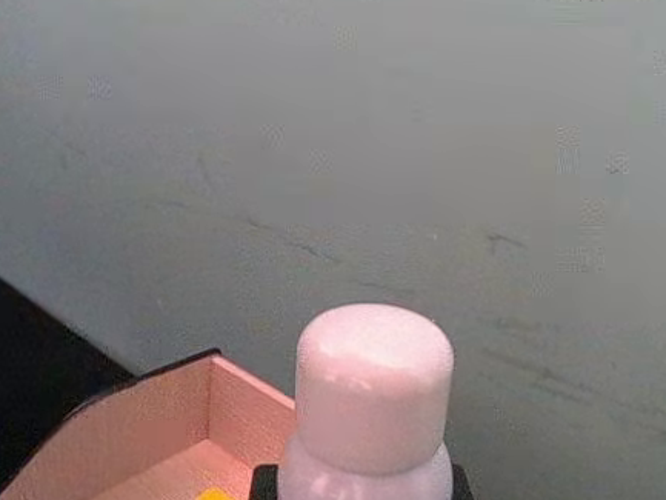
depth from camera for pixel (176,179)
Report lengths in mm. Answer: Estimated at 458 mm.
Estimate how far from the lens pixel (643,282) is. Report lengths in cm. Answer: Pixel (643,282) sits about 26.2 cm away.
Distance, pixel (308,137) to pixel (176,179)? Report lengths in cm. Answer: Approximately 13.7 cm.
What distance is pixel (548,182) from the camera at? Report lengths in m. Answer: Close to 0.281 m.
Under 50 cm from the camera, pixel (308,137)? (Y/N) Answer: Y
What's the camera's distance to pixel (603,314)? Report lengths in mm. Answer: 275 mm.
